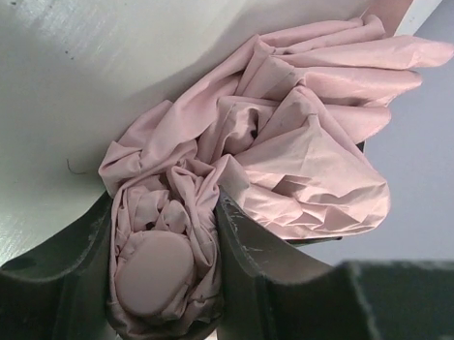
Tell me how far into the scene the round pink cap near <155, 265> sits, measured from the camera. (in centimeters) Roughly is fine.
Around 10 centimetres.

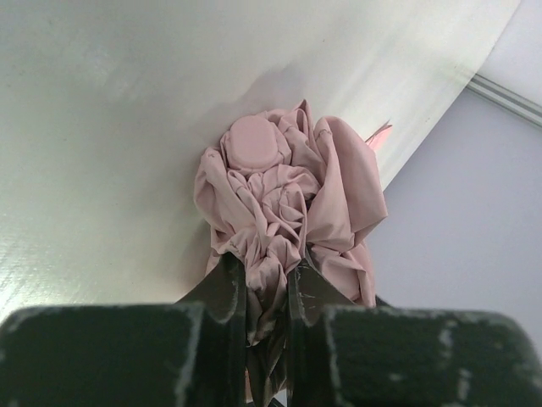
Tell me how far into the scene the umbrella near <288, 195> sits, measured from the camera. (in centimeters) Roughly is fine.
Around 11 centimetres.

